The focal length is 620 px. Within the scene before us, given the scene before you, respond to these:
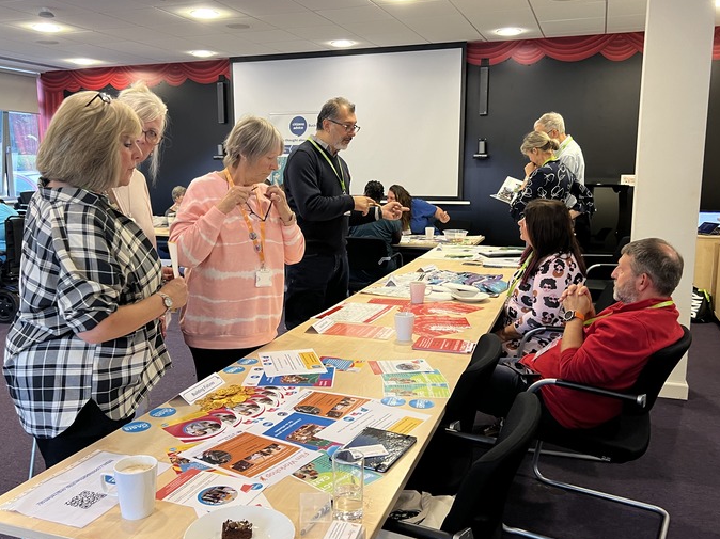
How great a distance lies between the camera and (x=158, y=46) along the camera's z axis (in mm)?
7593

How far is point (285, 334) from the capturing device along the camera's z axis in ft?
8.05

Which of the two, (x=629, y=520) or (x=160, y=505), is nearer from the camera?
(x=160, y=505)

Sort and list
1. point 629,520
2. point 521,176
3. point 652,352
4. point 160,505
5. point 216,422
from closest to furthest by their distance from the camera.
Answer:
point 160,505 < point 216,422 < point 652,352 < point 629,520 < point 521,176

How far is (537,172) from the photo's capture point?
4.21 meters

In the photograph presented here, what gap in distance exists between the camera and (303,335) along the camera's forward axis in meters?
2.43

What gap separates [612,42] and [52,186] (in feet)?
23.7

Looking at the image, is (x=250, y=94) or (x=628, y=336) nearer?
(x=628, y=336)

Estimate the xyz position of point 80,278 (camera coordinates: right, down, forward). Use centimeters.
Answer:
(-63, 2, 139)

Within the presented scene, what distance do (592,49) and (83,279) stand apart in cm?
725

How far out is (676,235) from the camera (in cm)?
373

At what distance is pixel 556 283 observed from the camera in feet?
9.09

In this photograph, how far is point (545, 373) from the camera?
2465mm

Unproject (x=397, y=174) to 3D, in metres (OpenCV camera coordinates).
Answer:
(0.50, -1.26, 8.24)

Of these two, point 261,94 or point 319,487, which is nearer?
point 319,487

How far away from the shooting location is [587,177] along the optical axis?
7518mm

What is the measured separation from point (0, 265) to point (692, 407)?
6.01m

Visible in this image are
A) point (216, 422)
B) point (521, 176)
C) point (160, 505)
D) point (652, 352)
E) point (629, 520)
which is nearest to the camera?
point (160, 505)

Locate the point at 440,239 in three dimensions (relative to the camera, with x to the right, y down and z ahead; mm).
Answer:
(748, -278, 5791)

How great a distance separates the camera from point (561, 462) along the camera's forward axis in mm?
3042

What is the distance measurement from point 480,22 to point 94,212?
597 centimetres

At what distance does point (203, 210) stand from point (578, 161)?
12.1ft

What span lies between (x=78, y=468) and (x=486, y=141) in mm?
7118
